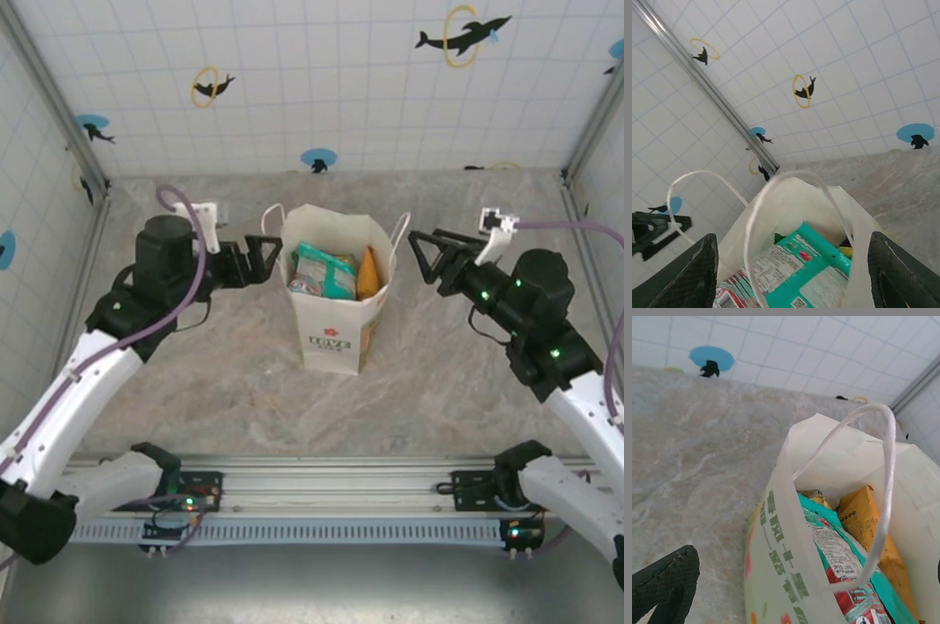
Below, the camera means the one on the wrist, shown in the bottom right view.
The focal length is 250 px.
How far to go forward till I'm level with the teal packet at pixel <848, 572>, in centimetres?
Still 5.9cm.
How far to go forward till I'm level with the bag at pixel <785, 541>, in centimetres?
Still 7.1cm.
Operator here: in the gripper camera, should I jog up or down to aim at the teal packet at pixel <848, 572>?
Shift down.
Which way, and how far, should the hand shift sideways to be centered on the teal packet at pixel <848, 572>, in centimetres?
Probably 2.3cm to the right.
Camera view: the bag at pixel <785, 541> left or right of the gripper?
It's left for the bag at pixel <785, 541>.
